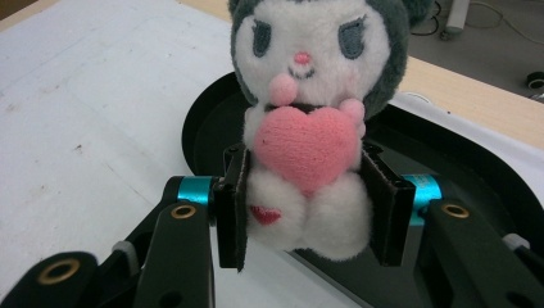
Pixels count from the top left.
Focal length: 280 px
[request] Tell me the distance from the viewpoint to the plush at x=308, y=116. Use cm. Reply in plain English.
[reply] From the viewpoint of this photo, the plush at x=308, y=116 is 8.0 cm away.
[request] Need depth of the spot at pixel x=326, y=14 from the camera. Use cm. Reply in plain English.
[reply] The depth at the spot at pixel x=326, y=14 is 7.8 cm.
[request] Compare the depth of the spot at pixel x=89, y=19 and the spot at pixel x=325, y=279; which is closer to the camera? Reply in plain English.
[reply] The nearer to the camera, of the spot at pixel x=89, y=19 and the spot at pixel x=325, y=279, is the spot at pixel x=325, y=279.
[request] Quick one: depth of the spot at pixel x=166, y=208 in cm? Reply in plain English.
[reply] The spot at pixel x=166, y=208 lies at roughly 6.9 cm from the camera.
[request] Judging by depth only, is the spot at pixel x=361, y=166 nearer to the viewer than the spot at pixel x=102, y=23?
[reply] Yep.
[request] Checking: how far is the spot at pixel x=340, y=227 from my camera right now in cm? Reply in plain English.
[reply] The spot at pixel x=340, y=227 appears at a camera distance of 8.0 cm.
